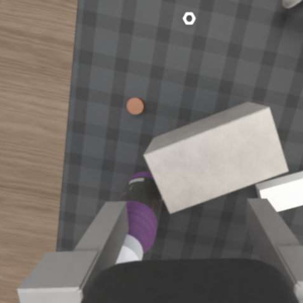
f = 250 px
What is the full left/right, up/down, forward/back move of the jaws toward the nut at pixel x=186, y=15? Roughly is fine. Right by 0 cm; up by 15 cm; forward by 11 cm
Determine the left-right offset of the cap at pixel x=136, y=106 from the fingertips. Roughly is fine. Left by 5 cm
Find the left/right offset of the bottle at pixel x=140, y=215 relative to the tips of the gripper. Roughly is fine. Left by 4 cm
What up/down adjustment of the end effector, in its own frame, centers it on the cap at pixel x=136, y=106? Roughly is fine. Up by 6 cm
